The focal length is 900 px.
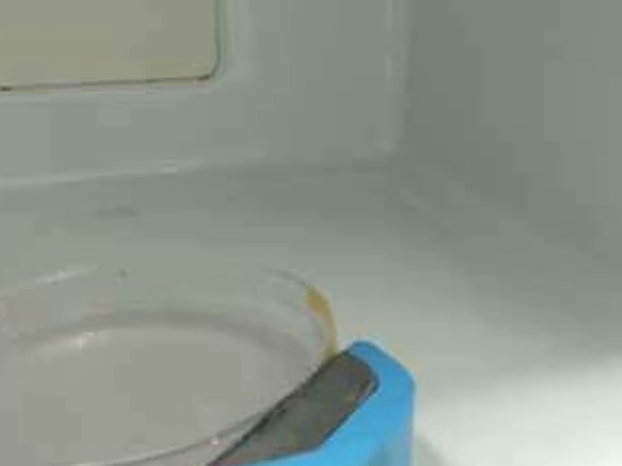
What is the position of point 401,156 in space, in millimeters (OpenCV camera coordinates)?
(40, -34, 399)

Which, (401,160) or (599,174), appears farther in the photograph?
(401,160)

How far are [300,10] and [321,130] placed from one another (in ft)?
0.167

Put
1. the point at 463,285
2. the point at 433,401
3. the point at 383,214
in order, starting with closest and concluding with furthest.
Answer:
the point at 433,401, the point at 463,285, the point at 383,214

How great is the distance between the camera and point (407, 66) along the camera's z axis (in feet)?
1.274

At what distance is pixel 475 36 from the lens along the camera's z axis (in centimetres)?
34.2

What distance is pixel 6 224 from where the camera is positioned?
1.088 feet

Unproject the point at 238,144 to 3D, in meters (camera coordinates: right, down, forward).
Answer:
(-0.030, -0.037, 0.383)

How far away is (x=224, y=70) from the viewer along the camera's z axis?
0.371 m

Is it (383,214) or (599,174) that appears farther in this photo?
(383,214)

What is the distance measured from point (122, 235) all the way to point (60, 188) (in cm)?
5.8

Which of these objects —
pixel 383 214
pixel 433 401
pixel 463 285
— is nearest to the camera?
pixel 433 401

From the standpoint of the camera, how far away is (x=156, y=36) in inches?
14.05

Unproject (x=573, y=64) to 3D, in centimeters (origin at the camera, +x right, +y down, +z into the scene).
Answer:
(8.5, -5.4, 29.0)

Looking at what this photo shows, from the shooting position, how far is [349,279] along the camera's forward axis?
28.4 cm

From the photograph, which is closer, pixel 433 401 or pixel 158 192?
pixel 433 401

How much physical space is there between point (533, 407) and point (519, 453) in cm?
2.0

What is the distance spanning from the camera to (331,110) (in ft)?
1.280

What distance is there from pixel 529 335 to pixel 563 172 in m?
0.076

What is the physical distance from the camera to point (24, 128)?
0.353 metres

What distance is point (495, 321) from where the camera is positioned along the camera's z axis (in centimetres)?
25.6

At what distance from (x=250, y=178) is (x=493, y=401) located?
0.183 meters

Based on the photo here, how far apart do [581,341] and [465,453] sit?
64mm
